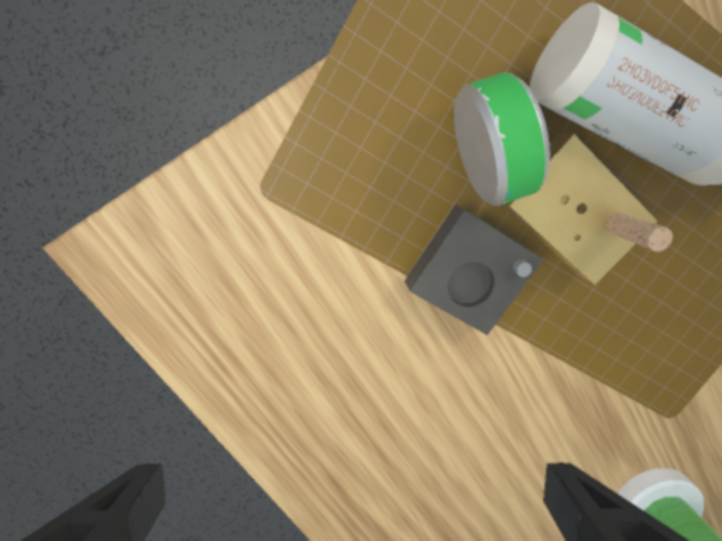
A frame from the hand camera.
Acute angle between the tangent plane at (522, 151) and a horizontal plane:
5°
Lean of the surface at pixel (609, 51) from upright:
83°
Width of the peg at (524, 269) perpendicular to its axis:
1 cm
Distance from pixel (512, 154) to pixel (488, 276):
13 cm
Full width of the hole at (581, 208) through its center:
1 cm
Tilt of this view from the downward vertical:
19°
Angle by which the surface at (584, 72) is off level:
22°
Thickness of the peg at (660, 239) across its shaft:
2 cm
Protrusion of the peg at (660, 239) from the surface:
5 cm
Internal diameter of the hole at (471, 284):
4 cm
